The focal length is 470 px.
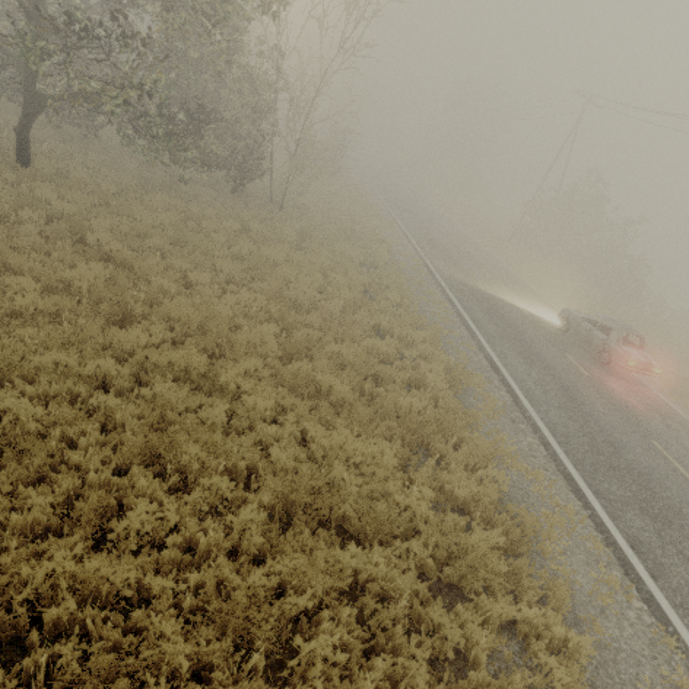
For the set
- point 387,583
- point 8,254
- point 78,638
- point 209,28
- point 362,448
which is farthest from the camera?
point 209,28

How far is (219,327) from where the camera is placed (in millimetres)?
9234

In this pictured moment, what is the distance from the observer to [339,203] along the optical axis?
2822 cm

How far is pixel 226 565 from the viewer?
478 cm

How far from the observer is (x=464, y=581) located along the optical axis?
18.8ft

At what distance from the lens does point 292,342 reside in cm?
1015

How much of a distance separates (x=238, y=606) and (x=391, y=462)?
3.47 m

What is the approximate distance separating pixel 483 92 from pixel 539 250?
108 ft

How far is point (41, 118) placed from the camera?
2026 centimetres

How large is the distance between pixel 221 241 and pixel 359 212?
14.5 metres

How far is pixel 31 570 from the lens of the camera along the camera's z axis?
394 cm

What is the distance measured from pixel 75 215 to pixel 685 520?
51.2 ft

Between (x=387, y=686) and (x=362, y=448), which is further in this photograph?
(x=362, y=448)

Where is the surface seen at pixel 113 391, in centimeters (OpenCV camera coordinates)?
(-346, 74, 709)

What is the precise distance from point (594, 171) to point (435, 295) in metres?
29.0

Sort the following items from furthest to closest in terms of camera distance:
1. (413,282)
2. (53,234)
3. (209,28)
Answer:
(413,282)
(209,28)
(53,234)

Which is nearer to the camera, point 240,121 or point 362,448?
point 362,448

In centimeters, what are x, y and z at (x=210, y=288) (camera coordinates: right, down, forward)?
(-322, -132, 1161)

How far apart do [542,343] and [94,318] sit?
1385cm

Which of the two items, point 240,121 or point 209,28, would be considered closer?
point 209,28

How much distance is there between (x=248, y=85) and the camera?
1880cm

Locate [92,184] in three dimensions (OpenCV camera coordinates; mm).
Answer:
(-7747, -4858, 15191)

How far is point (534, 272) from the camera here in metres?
31.8
